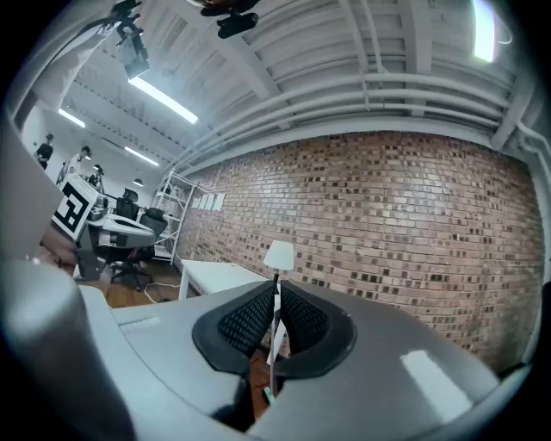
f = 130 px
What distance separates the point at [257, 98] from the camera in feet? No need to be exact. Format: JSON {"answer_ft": 5}
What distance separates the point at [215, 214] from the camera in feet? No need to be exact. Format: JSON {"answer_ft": 6}
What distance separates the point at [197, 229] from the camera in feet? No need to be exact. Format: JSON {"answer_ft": 7}
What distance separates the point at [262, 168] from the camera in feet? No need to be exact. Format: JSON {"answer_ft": 5}
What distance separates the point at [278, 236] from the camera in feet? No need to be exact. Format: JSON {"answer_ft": 4}
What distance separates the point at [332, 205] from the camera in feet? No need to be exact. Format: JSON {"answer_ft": 3}
